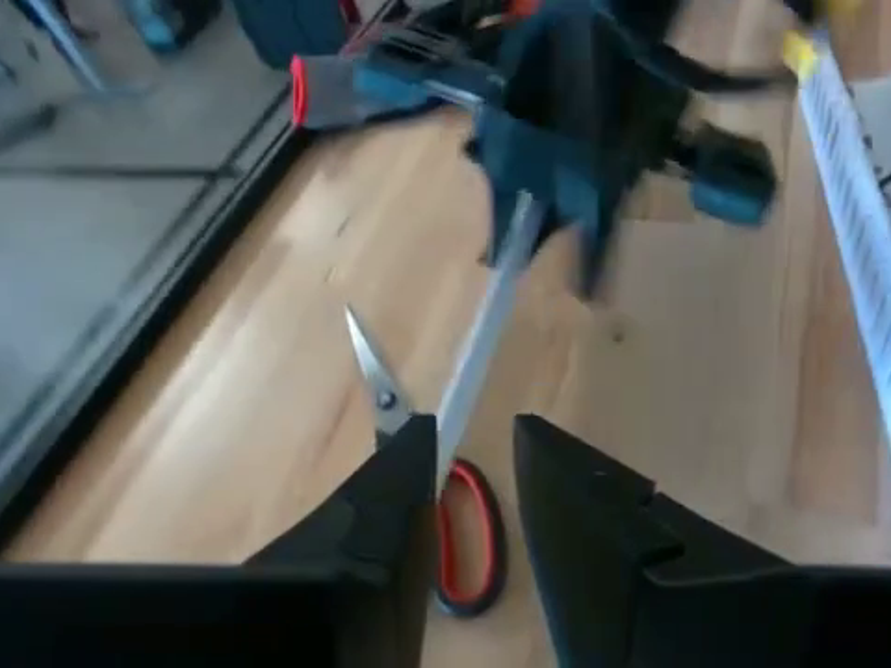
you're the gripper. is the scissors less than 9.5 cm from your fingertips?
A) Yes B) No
B)
